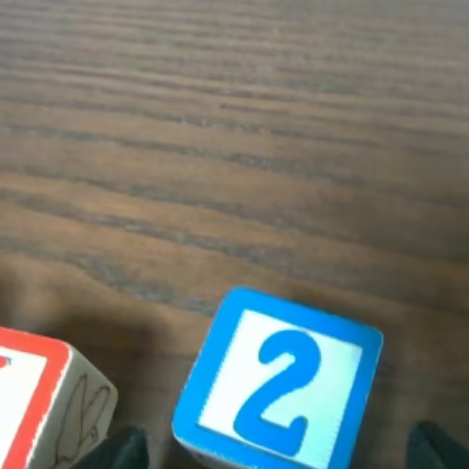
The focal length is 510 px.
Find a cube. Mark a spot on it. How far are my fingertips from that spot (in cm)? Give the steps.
Where the fingertips would meet: at (270, 463), depth ≈ 9.5 cm
Cube: at (270, 407), depth ≈ 8.5 cm
Ahead = object depth − fingertip depth = 8.5 − 9.5 = -1.0 cm
Right of the fingertips ≈ 0.0 cm
Down from the fingertips ≈ -1.3 cm
Straight-line distance = √(ahead² + right² + down²) = √((-1.0)² + 0.0² + (-1.3)²) = 1.6 cm
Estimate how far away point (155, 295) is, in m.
0.128
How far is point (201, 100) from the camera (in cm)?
16.0
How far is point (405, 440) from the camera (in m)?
0.111
